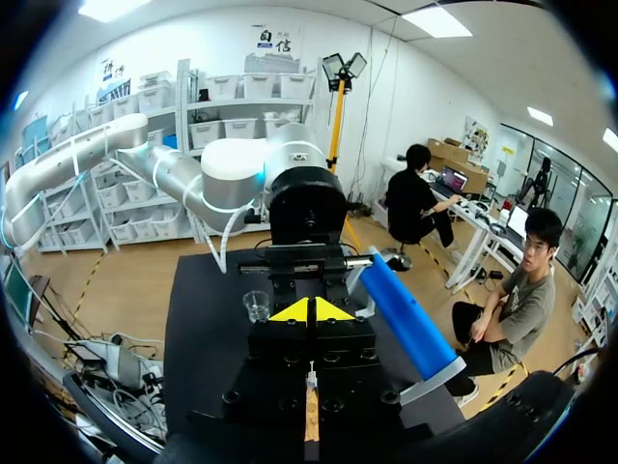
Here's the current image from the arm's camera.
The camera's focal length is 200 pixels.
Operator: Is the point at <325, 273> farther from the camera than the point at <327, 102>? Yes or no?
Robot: no
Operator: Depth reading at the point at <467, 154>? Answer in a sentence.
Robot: The distance between the camera and the point at <467, 154> comes out to 280 cm.
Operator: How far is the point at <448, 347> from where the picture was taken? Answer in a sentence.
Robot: The point at <448, 347> has a depth from the camera of 21 cm.
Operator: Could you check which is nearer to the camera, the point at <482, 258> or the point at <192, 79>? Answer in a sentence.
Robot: When the point at <482, 258> and the point at <192, 79> are compared by distance to the camera, the closer is the point at <192, 79>.
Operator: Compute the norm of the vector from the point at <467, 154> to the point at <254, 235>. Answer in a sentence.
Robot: The actual distance between the point at <467, 154> and the point at <254, 235> is close to 383 cm.
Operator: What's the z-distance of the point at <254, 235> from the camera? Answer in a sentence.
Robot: The camera sees the point at <254, 235> at a depth of 210 cm.
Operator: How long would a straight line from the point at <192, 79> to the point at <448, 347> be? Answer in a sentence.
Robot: distance from the point at <192, 79> to the point at <448, 347> is roughly 245 cm
